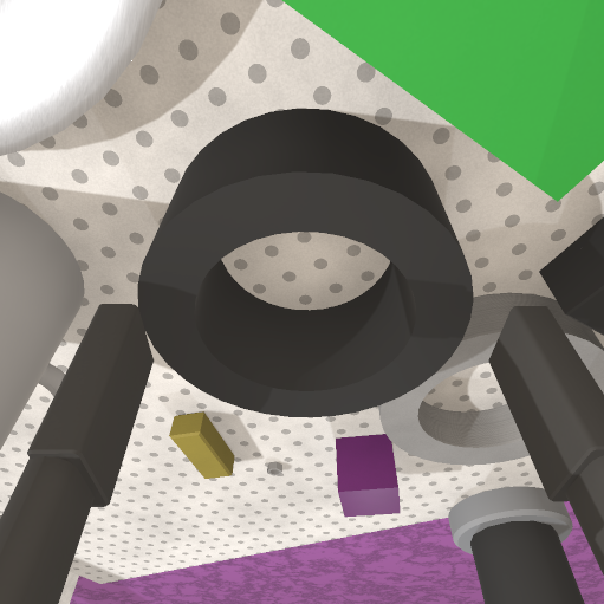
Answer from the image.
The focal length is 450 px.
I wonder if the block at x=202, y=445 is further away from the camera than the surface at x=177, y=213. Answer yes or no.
Yes.
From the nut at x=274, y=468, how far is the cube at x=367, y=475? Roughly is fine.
3 inches.
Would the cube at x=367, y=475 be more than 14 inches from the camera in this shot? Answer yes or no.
No.
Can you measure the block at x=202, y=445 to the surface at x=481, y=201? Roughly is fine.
8 inches.
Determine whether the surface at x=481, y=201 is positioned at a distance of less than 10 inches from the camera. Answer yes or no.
Yes.
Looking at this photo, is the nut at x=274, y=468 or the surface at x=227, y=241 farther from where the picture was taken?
The nut at x=274, y=468.
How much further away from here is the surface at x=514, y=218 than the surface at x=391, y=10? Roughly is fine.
4 inches.
